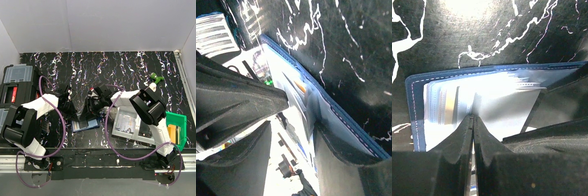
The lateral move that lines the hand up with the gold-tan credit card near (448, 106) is 17 mm left.
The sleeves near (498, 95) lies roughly 29 mm from the fingertips.
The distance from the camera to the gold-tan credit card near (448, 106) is 137 mm.
